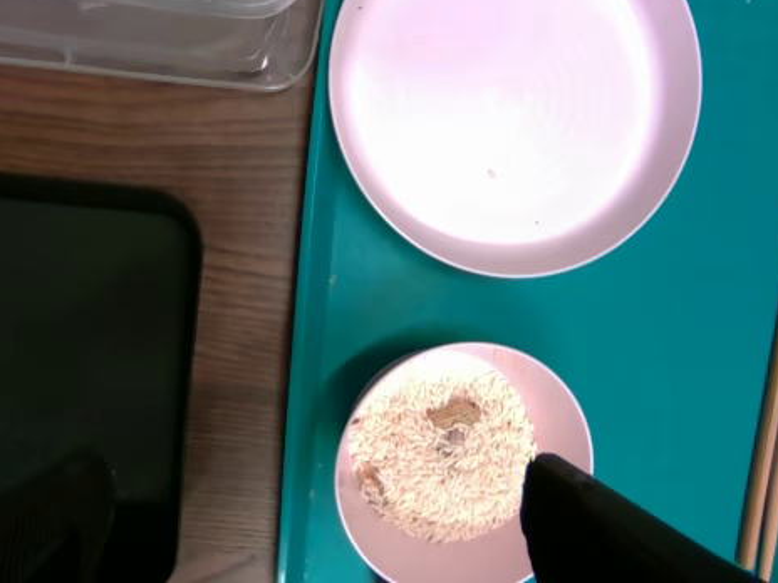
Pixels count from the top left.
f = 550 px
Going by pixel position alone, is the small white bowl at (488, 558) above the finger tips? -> no
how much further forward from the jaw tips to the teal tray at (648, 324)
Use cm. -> 18.6 cm
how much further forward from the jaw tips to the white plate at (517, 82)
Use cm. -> 22.3 cm
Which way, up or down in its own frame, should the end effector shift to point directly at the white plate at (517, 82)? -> up
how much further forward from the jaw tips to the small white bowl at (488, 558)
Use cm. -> 10.7 cm
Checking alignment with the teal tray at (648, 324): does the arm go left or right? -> right
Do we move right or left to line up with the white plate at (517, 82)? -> right
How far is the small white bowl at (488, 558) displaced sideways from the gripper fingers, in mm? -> right 82 mm
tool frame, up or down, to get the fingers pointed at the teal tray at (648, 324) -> down
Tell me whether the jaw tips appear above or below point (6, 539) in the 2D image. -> above
